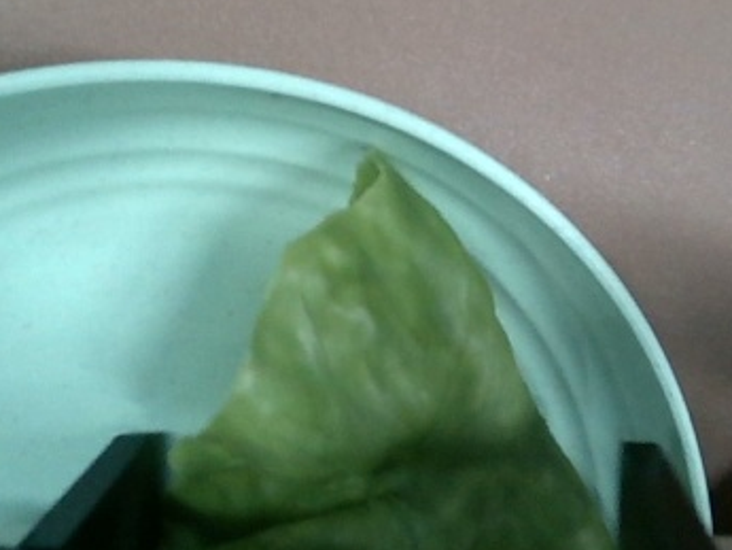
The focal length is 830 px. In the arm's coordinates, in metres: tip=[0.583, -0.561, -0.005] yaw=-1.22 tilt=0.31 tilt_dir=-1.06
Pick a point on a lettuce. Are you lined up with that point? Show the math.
Lettuce: at (380, 508)
Spot straight below the gripper: (390, 483)
Offset right in the picture ≈ -0.008 m
Offset up in the picture ≈ 0.007 m, after correcting for the viewing angle (in raw pixels, the point is below the landing spot)
Picture right, in the arm's axes = (cos(yaw), sin(yaw)) = (cos(-1.22), sin(-1.22)) = (0.344, -0.939)
Picture up, in the arm's axes = (-sin(yaw), cos(yaw)) = (0.939, 0.344)
Move = offset right * picture right + offset up * picture up = -0.008 * (0.344, -0.939) + 0.007 * (0.939, 0.344) = (0.004, 0.010) m
Target = tip + move = (0.583, -0.561) + (0.004, 0.010) = (0.587, -0.551) m
Distance to move = sqrt(0.004^2 + 0.010^2) = 0.011 m
Lined up (within 0.02 m)? 0.011 < 0.02, so yes
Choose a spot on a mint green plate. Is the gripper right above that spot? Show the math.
Mint green plate: at (13, 268)
Spot straight below the gripper: (390, 483)
Offset right in the picture ≈ -0.064 m
Offset up in the picture ≈ 0.048 m
Picture right, in the arm's axes = (cos(yaw), sin(yaw)) = (cos(-1.22), sin(-1.22)) = (0.344, -0.939)
Picture up, in the arm's axes = (-sin(yaw), cos(yaw)) = (0.939, 0.344)
Move = offset right * picture right + offset up * picture up = -0.064 * (0.344, -0.939) + 0.048 * (0.939, 0.344) = (0.023, 0.077) m
Target = tip + move = (0.583, -0.561) + (0.023, 0.077) = (0.606, -0.484) m
Distance to move = sqrt(0.023^2 + 0.077^2) = 0.080 m
Lined up (within 0.02 m)? 0.080 >= 0.02, so no
